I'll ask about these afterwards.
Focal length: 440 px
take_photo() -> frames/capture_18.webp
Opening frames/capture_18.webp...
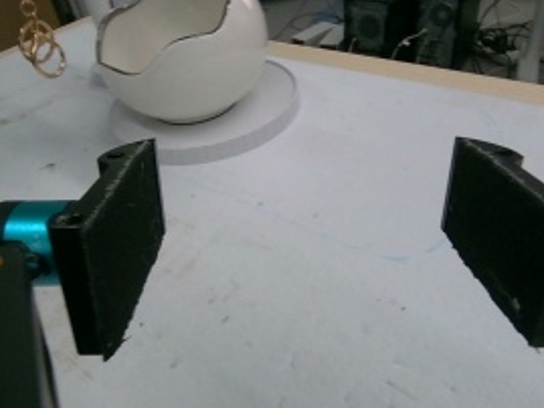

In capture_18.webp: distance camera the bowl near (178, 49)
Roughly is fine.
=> 28 centimeters
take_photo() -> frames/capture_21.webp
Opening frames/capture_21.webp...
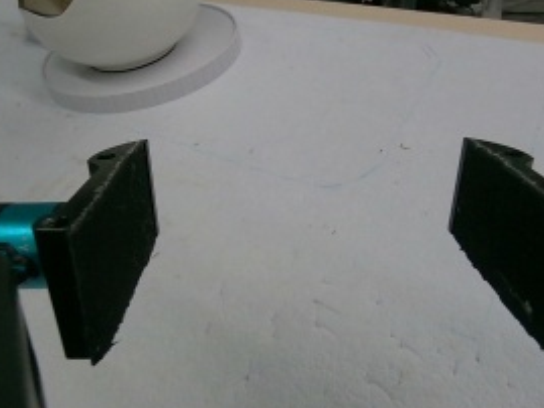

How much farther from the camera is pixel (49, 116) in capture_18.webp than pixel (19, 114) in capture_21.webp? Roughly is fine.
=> 9 centimeters
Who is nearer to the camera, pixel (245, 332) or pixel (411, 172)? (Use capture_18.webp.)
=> Pixel (245, 332)
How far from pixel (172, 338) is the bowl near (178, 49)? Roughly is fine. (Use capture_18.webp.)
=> 18 centimeters
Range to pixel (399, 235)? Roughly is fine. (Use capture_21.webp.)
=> 21 centimeters
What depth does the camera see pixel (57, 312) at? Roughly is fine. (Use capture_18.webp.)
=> 24 centimeters
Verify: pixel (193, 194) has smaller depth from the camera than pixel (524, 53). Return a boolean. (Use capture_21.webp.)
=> True
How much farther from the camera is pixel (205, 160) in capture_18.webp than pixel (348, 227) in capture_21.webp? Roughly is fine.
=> 11 centimeters
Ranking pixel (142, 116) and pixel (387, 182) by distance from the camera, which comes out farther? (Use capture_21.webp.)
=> Pixel (142, 116)
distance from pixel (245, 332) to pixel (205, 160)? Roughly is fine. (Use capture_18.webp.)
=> 15 centimeters
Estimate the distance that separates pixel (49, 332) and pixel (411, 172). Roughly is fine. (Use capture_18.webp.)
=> 24 centimeters
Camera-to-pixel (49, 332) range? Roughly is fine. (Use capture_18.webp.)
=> 23 centimeters
